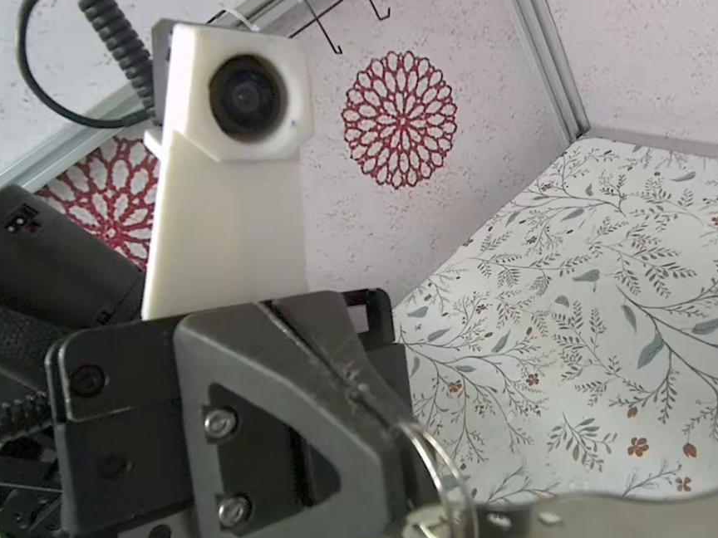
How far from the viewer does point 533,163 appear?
85.2 centimetres

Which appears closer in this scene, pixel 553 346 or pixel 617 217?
pixel 553 346

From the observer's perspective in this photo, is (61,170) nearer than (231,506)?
No

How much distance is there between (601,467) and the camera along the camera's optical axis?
0.41 m

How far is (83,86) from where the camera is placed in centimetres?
63.4

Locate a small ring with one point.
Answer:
(457,520)

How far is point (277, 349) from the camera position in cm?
13.8

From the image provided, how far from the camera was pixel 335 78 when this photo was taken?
2.344 ft

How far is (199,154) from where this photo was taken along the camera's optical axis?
0.17 m

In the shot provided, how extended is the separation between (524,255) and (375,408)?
1.928 ft

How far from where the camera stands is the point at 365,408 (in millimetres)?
115

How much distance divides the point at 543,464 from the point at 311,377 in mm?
388

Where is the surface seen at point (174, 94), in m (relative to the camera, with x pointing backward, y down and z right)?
(-0.162, -0.044, -0.048)

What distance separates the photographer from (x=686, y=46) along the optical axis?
58.1 centimetres

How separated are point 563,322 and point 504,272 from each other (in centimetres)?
12.8

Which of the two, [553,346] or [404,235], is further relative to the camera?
[404,235]

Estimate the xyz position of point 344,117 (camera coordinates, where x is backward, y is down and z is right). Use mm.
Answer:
(-733, -183, -13)

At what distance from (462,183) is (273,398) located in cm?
73.0
